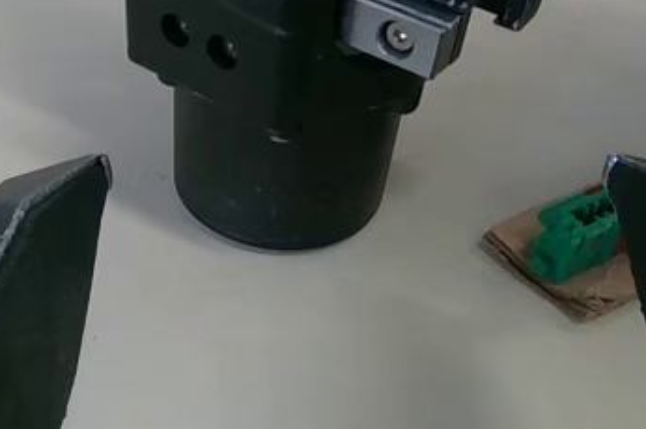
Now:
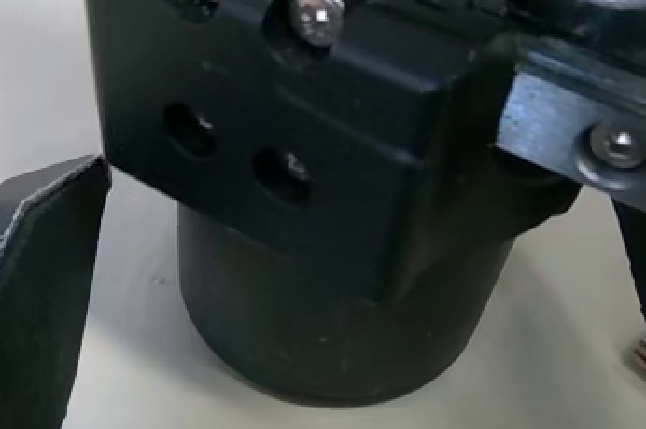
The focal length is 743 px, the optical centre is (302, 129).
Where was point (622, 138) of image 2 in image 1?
[402, 35]
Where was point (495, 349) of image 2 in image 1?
[390, 231]
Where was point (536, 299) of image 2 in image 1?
[425, 205]
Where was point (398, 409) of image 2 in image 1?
[316, 259]
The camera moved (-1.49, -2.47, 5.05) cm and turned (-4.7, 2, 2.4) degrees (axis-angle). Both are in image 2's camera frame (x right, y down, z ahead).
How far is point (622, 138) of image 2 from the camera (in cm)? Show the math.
Match in image 1: (402, 35)
Lens distortion: small
Corrected for the turn = (402, 35) rotated by (4.7, -2, -2.4) degrees = (372, -31)
Parallax in x = 372 - 622 = -250 px
Pixels from centre = 372 - 302 = 70 px
Depth = (focal length · move right - pixels from centre · move ahead) / parallax = (743 · (-1.49) - 70 · 5.05) / (-250) = (-1107.07 - 353.5) / (-250) = -1460.57 / (-250) = 5.8 cm
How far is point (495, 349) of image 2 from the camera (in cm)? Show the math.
Match in image 1: (390, 231)
Lens distortion: small
Corrected for the turn = (390, 231) rotated by (4.7, -2, -2.4) degrees = (366, 166)
Parallax in y = 166 - 349 = -183 px
Pixels from centre = 166 - 129 = 37 px
Depth = (focal length · move down - pixels from centre · move ahead) / parallax = (743 · (-2.47) - 37 · 5.05) / (-183) = (-1835.21 - 186.85) / (-183) = -2022.06 / (-183) = 11.0 cm
